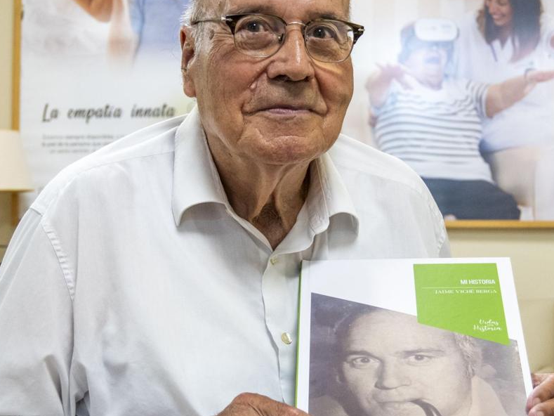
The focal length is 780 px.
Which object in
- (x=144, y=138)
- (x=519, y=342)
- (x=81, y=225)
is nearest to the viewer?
(x=519, y=342)

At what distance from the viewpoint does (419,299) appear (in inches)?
43.6

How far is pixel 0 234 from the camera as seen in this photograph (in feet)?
12.3

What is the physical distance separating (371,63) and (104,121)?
126 cm

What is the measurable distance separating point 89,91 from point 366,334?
2901 millimetres

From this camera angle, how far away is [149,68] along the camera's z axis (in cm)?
367

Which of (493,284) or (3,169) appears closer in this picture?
(493,284)

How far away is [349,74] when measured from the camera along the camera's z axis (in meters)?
1.30

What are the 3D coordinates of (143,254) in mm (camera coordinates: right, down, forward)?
(-209, 73, 1252)

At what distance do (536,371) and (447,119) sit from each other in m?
1.14

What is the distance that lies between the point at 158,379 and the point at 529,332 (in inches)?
86.6

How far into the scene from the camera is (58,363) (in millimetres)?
1187

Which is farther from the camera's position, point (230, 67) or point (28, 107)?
point (28, 107)

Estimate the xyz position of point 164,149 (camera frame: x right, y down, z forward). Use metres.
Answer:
(-0.20, -0.10, 1.39)

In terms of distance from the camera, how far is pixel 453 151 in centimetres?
338

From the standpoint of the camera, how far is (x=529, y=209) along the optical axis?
3318 mm

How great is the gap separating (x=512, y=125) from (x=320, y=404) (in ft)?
8.54

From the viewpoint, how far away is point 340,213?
4.53 ft

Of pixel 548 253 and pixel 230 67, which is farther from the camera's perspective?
pixel 548 253

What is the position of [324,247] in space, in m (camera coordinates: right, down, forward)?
(0.08, 0.07, 1.38)

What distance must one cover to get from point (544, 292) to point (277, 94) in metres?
2.48

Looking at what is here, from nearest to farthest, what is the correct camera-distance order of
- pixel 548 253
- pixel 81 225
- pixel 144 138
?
pixel 81 225 → pixel 144 138 → pixel 548 253

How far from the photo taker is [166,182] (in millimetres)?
1340
